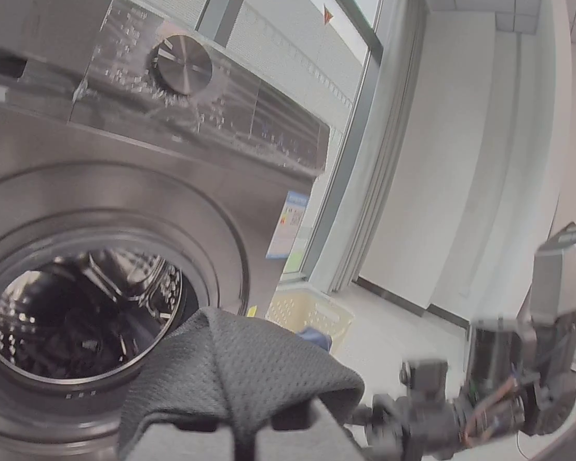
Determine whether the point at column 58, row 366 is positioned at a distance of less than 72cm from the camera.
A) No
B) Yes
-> B)
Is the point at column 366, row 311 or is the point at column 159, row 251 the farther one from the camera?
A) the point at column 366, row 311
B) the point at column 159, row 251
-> A)
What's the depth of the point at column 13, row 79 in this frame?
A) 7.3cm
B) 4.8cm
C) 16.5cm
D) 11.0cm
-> D)
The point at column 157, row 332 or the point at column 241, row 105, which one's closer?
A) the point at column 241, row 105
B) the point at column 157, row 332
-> A)
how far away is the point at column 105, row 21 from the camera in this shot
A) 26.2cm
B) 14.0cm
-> B)
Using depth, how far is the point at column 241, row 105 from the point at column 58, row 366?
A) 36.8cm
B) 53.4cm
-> B)
